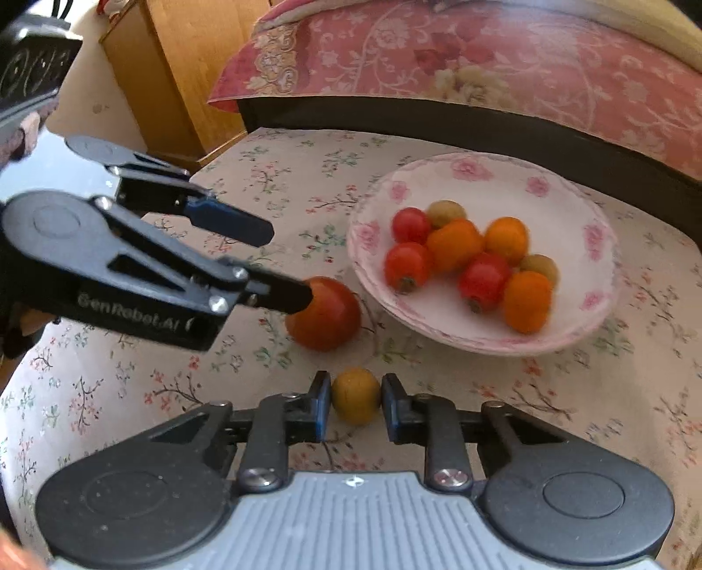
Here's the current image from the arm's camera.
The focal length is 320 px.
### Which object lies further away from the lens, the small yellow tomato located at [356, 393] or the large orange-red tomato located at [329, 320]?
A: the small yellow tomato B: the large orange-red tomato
B

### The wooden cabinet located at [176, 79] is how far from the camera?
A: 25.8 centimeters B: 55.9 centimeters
B

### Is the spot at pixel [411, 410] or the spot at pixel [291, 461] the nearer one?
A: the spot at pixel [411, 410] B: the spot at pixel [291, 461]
A

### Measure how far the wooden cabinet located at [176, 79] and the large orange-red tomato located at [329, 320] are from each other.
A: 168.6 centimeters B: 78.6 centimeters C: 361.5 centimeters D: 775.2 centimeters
B

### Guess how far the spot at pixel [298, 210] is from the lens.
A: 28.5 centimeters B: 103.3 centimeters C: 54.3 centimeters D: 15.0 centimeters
A

